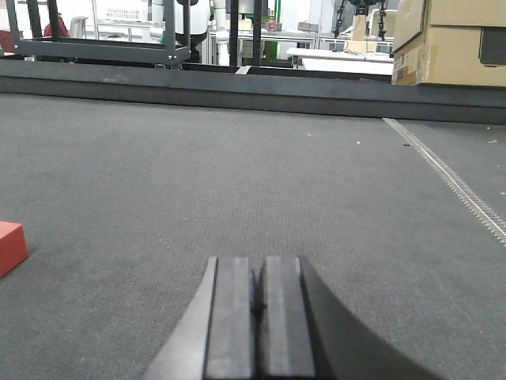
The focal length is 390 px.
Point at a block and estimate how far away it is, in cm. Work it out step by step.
Pixel: (9, 245)
Edge pixels: (14, 222), (14, 267)
Span in pixels = 267 - 222 = 45 px
Actual span ≈ 3.9 cm
Depth = focal length · actual span / span in pixels = 390 · 3.9 / 45 = 33.8 cm
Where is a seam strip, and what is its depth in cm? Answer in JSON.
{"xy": [451, 178], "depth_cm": 58.6}
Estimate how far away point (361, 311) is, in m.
0.310
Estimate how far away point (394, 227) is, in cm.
43.9
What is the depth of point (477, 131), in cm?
81.8
